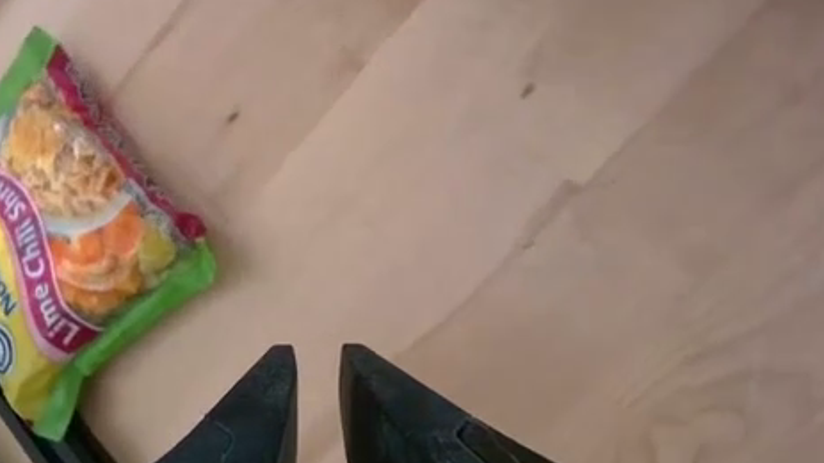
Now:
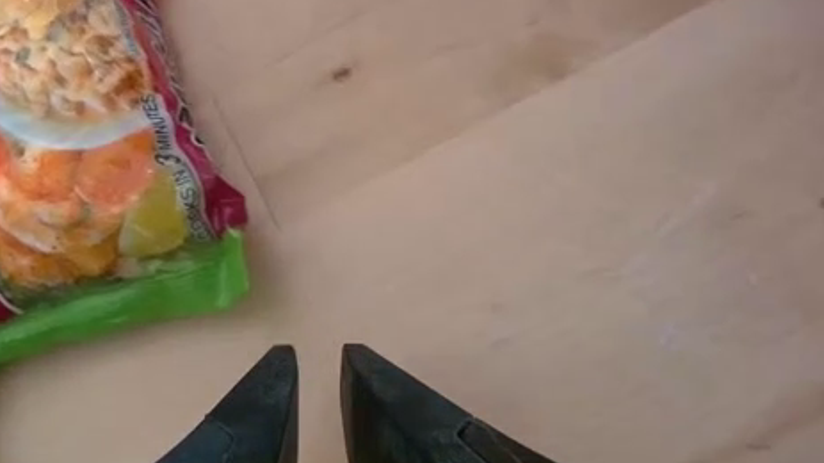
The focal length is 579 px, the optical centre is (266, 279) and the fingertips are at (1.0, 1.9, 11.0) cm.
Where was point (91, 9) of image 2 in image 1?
[73, 141]
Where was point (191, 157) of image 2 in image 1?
[161, 207]
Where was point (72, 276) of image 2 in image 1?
[122, 298]
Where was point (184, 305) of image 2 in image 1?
[191, 289]
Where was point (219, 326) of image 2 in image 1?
[221, 292]
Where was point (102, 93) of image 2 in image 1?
[99, 191]
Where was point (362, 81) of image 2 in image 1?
[247, 116]
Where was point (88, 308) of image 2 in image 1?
[139, 312]
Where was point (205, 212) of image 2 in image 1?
[181, 234]
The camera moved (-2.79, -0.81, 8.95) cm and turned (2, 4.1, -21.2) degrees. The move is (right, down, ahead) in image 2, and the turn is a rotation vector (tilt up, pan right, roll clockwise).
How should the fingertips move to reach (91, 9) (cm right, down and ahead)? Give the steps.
Match in image 1: (73, 141)
Lens distortion: small
With the camera's turn undone = (73, 141) rotated by (-2, -4.1, 21.2) degrees = (90, 90)
Shift in y = 90 − 9 = 81 px
Pixels from centre = 90 − 279 = -189 px
Depth = (focal length × move down − pixels from centre × move ahead) / shift = (579 × (-0.81) − (-189) × 8.95) / 81 = (-468.99 − (-1691.55)) / 81 = 1222.56 / 81 = 15.1 cm
Right of the camera = (x − centre x) × depth / focal length = (91 − 266) × 15.1 / 579 = -4.6 cm
Down from the camera = (y − centre y) × depth / focal length = (9 − 279) × 15.1 / 579 = -7.0 cm
Offset = (right, down, depth) − fingertips = (-4.6, -7.0, 15.1) − (1.0, 1.9, 11.0) = (-5.6, -8.9, 4.1) cm
Between the fingers? no
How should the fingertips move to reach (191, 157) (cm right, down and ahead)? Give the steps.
Match in image 1: (161, 207)
Lens distortion: small
With the camera's turn undone = (161, 207) rotated by (-2, -4.1, 21.2) degrees = (149, 185)
Shift in x = 149 − 191 = -42 px
Pixels from centre = 149 − 266 = -117 px
Depth = (focal length × move right − pixels from centre × move ahead) / shift = (579 × (-2.79) − (-117) × 8.95) / (-42) = (-1615.41 − (-1047.15)) / (-42) = -568.26 / (-42) = 13.5 cm
Right of the camera = (x − centre x) × depth / focal length = (191 − 266) × 13.5 / 579 = -1.7 cm
Down from the camera = (y − centre y) × depth / focal length = (157 − 279) × 13.5 / 579 = -2.8 cm
Offset = (right, down, depth) − fingertips = (-1.7, -2.8, 13.5) − (1.0, 1.9, 11.0) = (-2.7, -4.7, 2.5) cm
Between the fingers? no
